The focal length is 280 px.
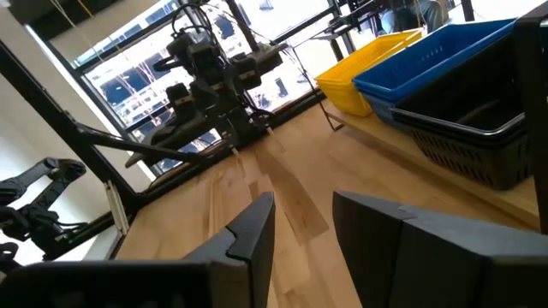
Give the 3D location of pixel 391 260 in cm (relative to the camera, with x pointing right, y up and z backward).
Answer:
(2.5, -2.4, -6.2)

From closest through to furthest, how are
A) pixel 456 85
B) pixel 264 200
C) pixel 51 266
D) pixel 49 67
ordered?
pixel 51 266 < pixel 264 200 < pixel 456 85 < pixel 49 67

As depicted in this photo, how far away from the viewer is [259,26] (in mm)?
3605

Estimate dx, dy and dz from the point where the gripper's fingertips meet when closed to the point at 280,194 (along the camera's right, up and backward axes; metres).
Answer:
(-0.009, -0.046, -0.352)

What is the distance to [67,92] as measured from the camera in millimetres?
2990

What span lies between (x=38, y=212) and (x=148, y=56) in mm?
3007

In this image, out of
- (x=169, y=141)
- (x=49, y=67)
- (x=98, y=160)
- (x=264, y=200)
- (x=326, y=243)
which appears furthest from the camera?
(x=49, y=67)

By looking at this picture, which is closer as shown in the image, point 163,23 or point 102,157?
point 102,157

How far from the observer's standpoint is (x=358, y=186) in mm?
383

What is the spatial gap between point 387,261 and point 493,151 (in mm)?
181

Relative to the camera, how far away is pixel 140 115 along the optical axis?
11.241ft

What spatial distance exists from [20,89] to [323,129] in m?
0.66

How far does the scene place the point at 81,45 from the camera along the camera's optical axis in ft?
10.04

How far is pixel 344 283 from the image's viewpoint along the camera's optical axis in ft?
0.88

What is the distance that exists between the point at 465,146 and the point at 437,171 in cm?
7.5

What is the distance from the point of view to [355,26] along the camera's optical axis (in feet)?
7.87

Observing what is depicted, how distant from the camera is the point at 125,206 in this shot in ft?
2.40

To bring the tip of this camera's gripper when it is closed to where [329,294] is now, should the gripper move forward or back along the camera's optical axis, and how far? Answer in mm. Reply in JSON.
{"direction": "forward", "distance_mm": 158}

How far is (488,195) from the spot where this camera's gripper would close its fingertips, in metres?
0.20

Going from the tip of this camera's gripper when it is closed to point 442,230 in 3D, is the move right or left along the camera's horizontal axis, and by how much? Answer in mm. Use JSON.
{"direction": "right", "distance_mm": 21}

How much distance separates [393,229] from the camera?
2.59 inches

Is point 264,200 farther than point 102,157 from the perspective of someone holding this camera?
No

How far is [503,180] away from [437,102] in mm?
102

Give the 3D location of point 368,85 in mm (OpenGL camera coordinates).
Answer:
(108, 85, -337)

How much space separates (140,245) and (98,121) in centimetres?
323.9

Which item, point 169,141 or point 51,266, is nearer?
point 51,266

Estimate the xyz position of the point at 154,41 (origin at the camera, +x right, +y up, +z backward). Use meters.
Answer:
(-1.467, 1.337, -3.242)
